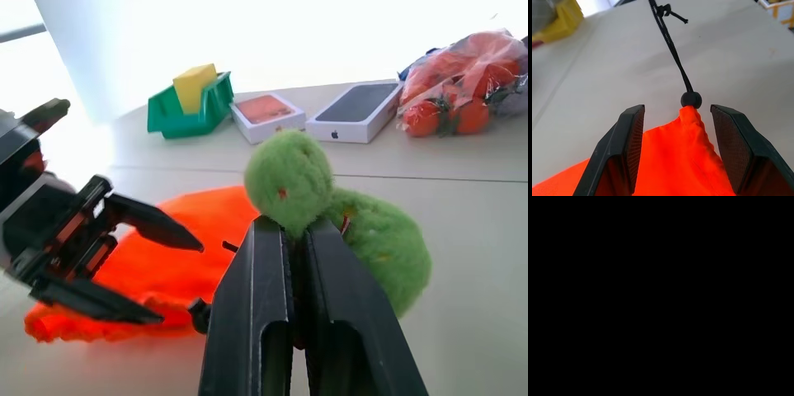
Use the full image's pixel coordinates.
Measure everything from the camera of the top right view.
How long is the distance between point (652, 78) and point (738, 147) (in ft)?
0.56

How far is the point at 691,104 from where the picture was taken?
116 millimetres

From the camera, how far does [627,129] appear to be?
68mm

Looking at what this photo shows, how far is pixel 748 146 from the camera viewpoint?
61 mm

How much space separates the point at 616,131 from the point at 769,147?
0.06 metres

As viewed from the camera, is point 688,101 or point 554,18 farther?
point 554,18

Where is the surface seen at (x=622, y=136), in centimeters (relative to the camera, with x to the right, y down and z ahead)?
(-1.6, 1.5, 6.6)

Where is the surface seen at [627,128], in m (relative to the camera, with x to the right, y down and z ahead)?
(-0.015, 0.013, 0.069)

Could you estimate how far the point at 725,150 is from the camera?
0.08 meters

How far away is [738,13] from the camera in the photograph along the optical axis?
0.28 meters

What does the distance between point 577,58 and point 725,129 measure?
35.9 centimetres

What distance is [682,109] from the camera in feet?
0.38

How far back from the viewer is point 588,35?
0.42 m

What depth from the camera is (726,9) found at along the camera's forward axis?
295mm

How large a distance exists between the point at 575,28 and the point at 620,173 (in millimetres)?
567

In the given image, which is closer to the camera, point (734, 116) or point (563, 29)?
point (734, 116)

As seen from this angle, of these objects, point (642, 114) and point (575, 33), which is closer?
point (642, 114)

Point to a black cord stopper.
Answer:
(690, 99)
